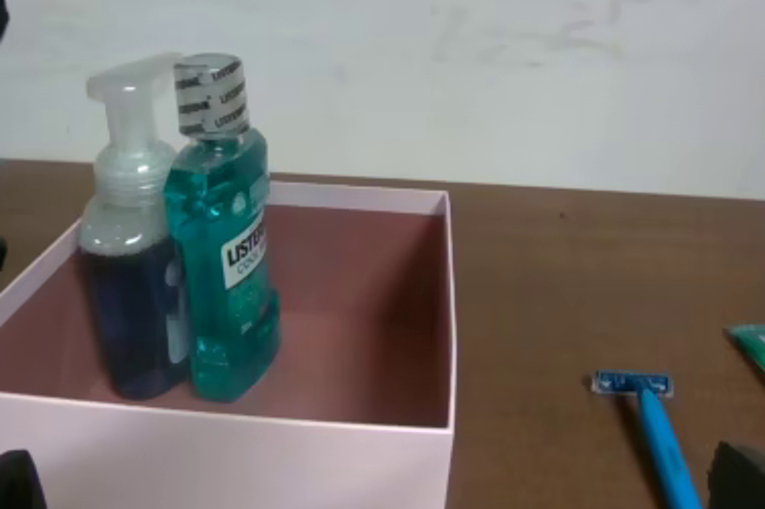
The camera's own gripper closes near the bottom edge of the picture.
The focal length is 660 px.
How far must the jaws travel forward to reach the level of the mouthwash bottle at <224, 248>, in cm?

21.1

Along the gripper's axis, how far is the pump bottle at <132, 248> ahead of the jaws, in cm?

21.1

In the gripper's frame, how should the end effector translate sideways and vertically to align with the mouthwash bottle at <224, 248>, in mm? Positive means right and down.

[-65, 60]

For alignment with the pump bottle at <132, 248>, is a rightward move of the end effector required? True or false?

false

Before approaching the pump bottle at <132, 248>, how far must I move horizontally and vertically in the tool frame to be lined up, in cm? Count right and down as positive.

[-10.9, 6.0]

